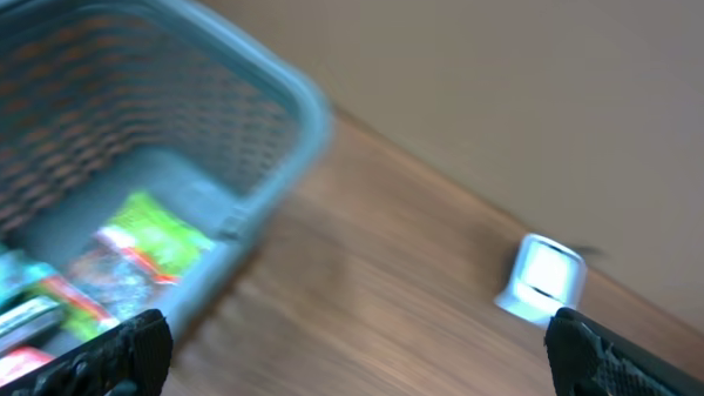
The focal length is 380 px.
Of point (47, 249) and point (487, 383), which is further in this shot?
point (487, 383)

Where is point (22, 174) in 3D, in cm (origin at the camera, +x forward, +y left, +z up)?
(42.1, 35.9, 2.6)

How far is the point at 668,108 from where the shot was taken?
0.460 metres

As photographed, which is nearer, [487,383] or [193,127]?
[193,127]

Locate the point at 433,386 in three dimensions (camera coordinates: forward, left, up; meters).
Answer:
(0.543, -0.117, -0.269)

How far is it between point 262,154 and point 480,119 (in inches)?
13.80

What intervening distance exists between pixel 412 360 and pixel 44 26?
1.887ft

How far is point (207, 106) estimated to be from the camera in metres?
0.457

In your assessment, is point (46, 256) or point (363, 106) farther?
point (363, 106)

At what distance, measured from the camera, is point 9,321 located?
0.401 meters

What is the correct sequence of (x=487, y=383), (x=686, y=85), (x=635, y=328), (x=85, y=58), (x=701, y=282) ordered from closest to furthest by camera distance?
(x=85, y=58) → (x=686, y=85) → (x=487, y=383) → (x=701, y=282) → (x=635, y=328)

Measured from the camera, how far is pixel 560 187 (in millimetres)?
626

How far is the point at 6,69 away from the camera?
346 millimetres

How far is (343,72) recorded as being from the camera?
66.5 cm

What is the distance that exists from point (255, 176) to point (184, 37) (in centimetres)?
18.9

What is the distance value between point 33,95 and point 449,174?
617 mm

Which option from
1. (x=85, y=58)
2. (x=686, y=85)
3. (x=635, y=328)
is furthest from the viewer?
(x=635, y=328)

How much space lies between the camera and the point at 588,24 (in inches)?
17.15

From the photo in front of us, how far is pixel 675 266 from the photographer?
2.064 feet

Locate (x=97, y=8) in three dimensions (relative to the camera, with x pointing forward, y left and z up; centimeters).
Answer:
(37.9, 25.2, 18.7)

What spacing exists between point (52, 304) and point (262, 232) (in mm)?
261

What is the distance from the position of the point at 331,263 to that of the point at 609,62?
46.0 cm

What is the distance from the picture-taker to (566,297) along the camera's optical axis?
59.2cm
